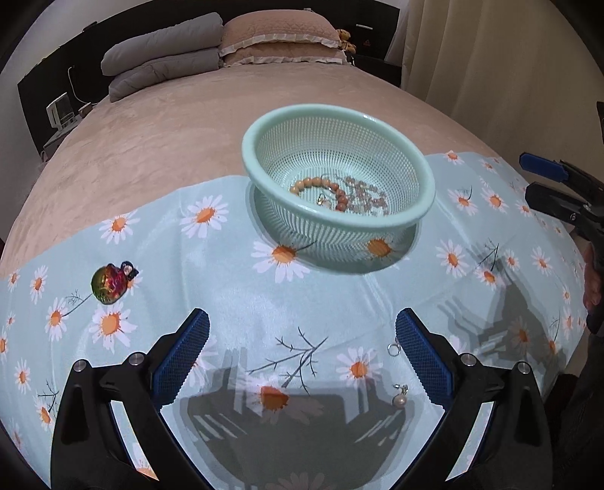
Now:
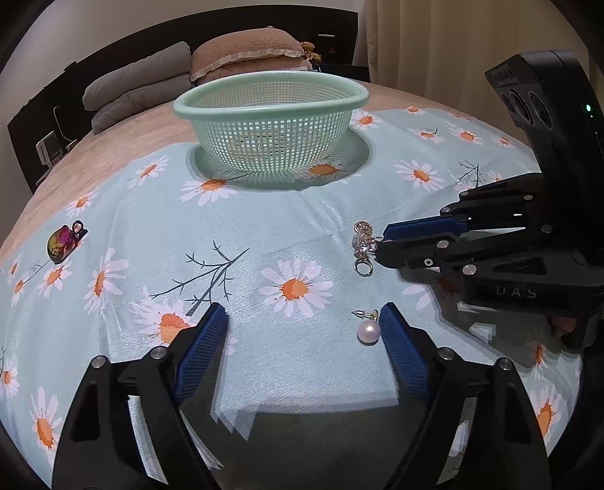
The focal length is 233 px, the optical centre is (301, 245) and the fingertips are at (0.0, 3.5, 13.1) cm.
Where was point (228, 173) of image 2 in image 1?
[294, 236]
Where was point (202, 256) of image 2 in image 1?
[290, 340]
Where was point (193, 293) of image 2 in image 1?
[286, 370]
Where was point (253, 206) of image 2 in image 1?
[326, 291]
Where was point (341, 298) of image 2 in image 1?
[387, 376]
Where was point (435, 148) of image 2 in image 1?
[468, 223]
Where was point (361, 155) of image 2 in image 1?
[409, 230]
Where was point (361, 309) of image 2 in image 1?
[398, 382]
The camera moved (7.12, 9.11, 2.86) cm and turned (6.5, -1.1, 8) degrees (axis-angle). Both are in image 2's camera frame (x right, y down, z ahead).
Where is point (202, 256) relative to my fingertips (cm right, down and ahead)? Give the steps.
Same point in image 1: (290, 340)
Lens distortion: small
With the camera's turn undone = (290, 340) rotated by (-6.5, 1.1, -8) degrees = (310, 373)
Parallax in y = 373 - 256 = 117 px
Pixels from centre = 373 - 245 = 128 px
Depth = (focal length * move down - pixels from centre * move ahead) / parallax = (233 * 9.11 - 128 * 2.86) / 117 = (2122.63 - 366.08) / 117 = 1756.55 / 117 = 15.0 cm
Right of the camera: about -6.8 cm
Down from the camera: about 0.7 cm
From the fingertips = (right, down, depth) - fingertips = (-6.8, 0.7, 15.0) - (0.0, 3.5, 13.1) = (-6.8, -2.8, 1.9) cm
If I closed now, would that point be between the fingertips? no
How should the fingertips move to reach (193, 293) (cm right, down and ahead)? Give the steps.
Same point in image 1: (286, 370)
Lens distortion: too large to triangulate
Estimated depth: about 12.4 cm
Right of the camera: about -6.3 cm
Down from the camera: about 2.8 cm
From the fingertips = (right, down, depth) - fingertips = (-6.3, 2.8, 12.4) - (0.0, 3.5, 13.1) = (-6.3, -0.7, -0.7) cm
If I closed now, would that point be between the fingertips? no
